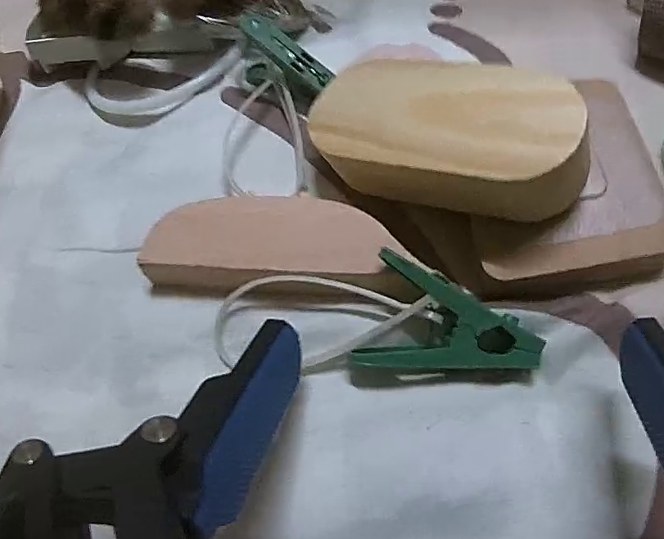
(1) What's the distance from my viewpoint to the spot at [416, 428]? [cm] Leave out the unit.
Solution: 12.6
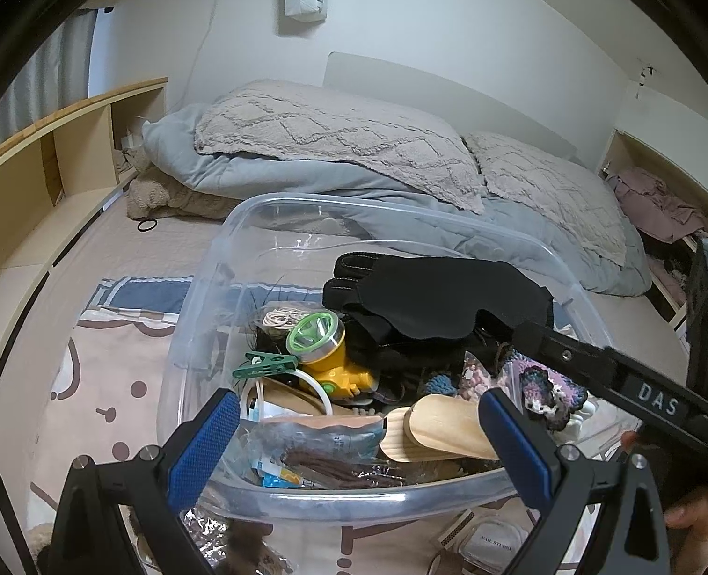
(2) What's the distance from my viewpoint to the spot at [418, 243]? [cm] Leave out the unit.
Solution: 30.4
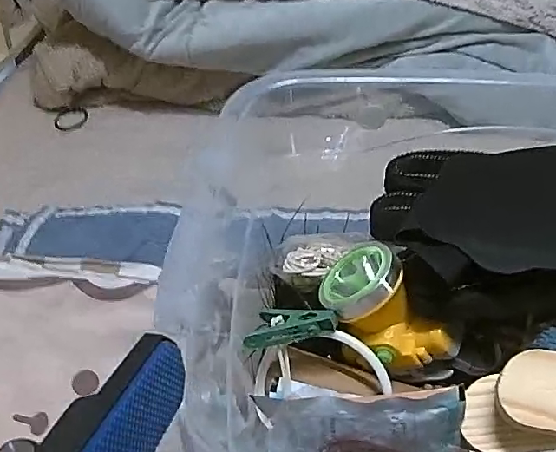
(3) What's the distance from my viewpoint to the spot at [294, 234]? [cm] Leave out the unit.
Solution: 37.8
